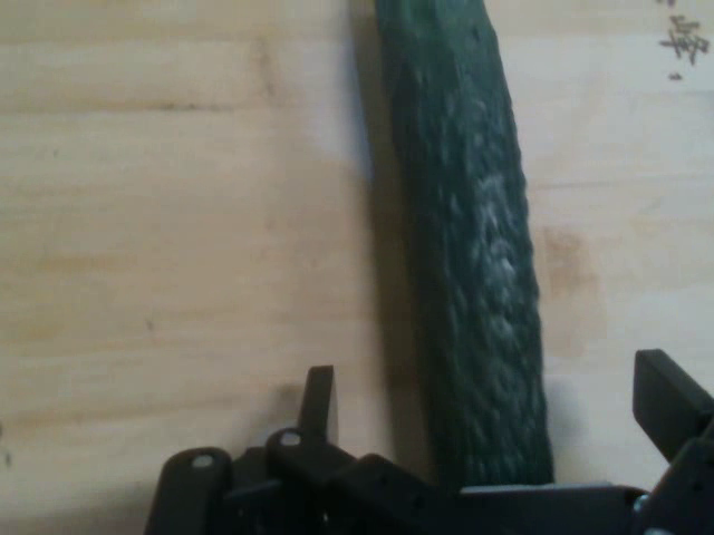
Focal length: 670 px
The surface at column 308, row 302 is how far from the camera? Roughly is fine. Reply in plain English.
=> The depth of the surface at column 308, row 302 is 21 centimetres.
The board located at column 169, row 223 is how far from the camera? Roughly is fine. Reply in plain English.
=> The depth of the board located at column 169, row 223 is 21 centimetres.
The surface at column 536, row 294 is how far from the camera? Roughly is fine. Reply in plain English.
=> The depth of the surface at column 536, row 294 is 19 centimetres.
